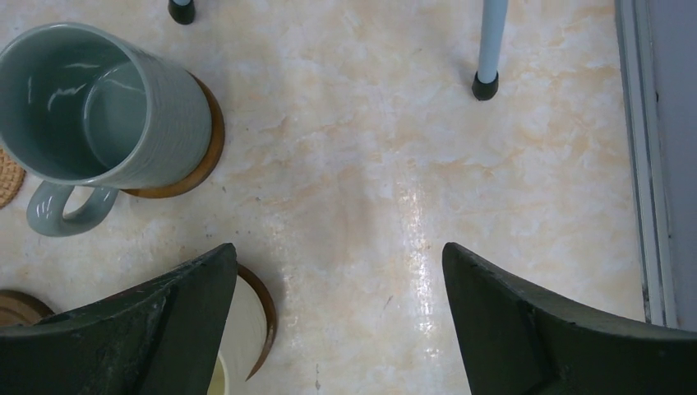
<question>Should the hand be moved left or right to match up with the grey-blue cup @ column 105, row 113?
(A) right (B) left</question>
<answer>(B) left</answer>
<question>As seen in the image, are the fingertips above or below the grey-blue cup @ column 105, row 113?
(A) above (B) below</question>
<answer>(B) below</answer>
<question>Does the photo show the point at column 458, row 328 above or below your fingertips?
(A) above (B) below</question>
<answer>(B) below</answer>
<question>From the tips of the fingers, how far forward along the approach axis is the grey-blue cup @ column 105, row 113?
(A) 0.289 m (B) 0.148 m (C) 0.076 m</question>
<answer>(B) 0.148 m</answer>
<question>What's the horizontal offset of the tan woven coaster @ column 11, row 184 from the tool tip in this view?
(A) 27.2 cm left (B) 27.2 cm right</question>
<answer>(A) 27.2 cm left</answer>
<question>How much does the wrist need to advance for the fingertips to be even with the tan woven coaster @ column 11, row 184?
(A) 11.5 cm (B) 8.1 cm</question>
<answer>(A) 11.5 cm</answer>
